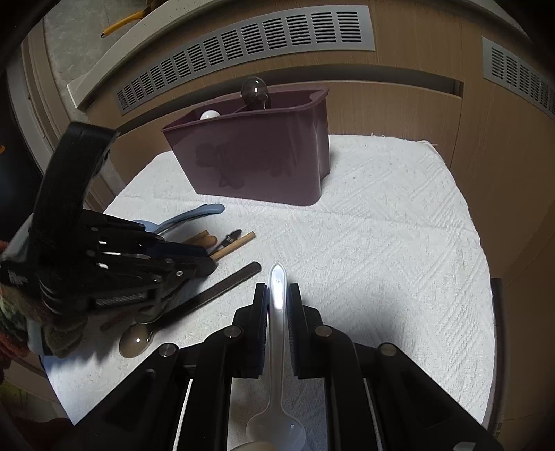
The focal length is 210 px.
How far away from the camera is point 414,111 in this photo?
24.4 cm

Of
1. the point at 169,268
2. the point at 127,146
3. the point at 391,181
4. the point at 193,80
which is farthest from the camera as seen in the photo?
the point at 127,146

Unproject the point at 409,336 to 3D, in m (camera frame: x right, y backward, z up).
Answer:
(0.093, -0.114, -0.070)

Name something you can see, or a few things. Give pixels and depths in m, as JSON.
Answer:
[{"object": "bin", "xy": [257, 156], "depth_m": 0.189}]

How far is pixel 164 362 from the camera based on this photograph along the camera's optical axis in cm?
5.7

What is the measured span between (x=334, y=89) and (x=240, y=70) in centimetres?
16.1

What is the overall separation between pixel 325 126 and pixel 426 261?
0.16 meters

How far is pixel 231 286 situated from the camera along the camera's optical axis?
173 mm

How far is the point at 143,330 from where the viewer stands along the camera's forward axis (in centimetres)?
15.5

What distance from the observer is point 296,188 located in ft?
0.67

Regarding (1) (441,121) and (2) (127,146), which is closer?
(1) (441,121)

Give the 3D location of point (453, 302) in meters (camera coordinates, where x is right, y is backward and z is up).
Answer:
(0.137, -0.115, -0.052)

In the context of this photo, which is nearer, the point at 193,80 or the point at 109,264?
the point at 109,264

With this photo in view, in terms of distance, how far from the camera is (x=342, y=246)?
0.18m

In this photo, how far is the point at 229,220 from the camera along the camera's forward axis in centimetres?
23.0

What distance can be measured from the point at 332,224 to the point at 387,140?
0.683 feet

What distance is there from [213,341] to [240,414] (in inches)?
3.39

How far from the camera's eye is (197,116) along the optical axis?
0.25m
